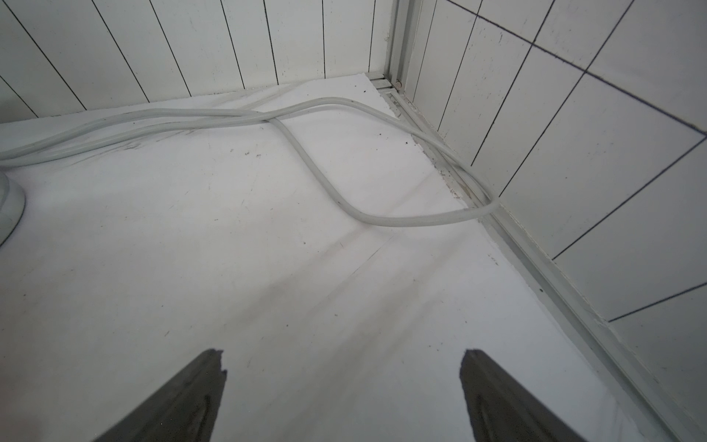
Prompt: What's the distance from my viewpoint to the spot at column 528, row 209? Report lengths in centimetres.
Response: around 25 cm

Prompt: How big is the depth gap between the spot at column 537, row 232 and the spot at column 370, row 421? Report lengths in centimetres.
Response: around 12 cm

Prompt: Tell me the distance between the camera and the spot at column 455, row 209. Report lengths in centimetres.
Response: around 23 cm

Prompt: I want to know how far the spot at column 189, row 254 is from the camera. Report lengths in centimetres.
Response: around 19 cm

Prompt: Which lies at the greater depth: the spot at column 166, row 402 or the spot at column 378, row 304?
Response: the spot at column 378, row 304

